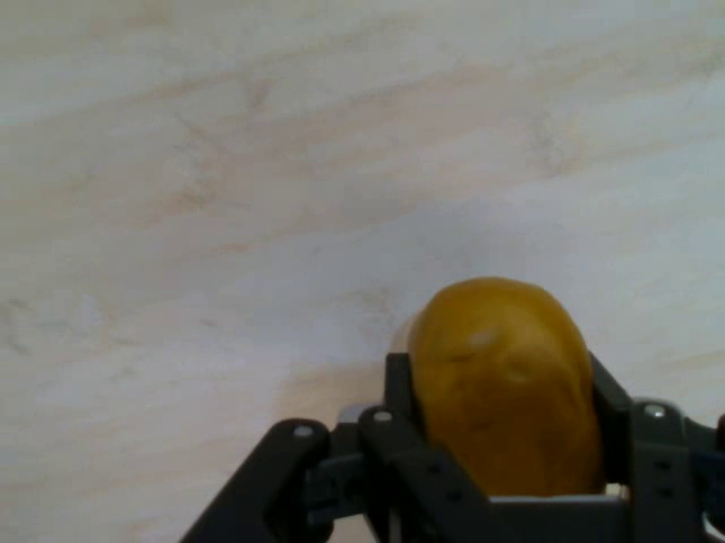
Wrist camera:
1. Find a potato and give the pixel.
[508, 379]
